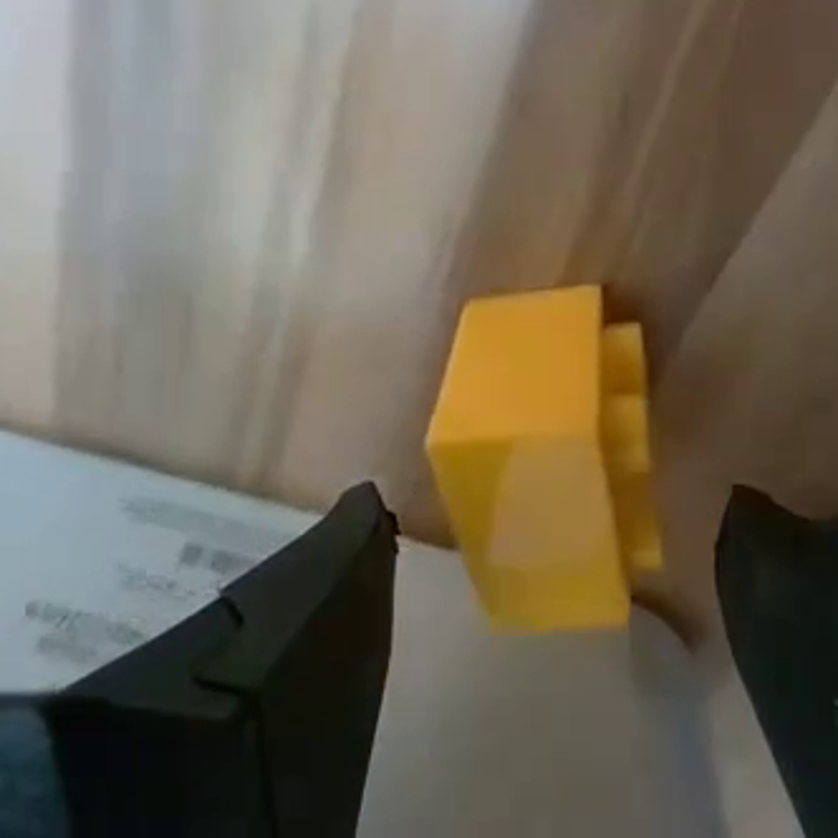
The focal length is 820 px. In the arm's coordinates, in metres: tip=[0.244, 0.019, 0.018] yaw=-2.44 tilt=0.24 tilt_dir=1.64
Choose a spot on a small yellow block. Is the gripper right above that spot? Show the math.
Small yellow block: pixel (541, 455)
Spot straight below the gripper: (552, 533)
Gap right in the picture ≈ -0.001 m
Gap up in the picture ≈ 0.019 m
Picture right, in the arm's axes = (cos(yaw), sin(yaw)) = (cos(-2.44), sin(-2.44)) = (-0.764, -0.645)
Picture up, in the arm's axes = (-sin(yaw), cos(yaw)) = (0.645, -0.764)
Move = gap right · picture right + gap up · picture up = -0.001 · (-0.764, -0.645) + 0.019 · (0.645, -0.764) = (0.013, -0.014) m
Target = tip + move = (0.244, 0.019) + (0.013, -0.014) = (0.257, 0.005) m
Length of the move = √(0.013² + (-0.014)²) = 0.019 m
Lined up (within 0.02 m)? 0.019 < 0.02, so yes
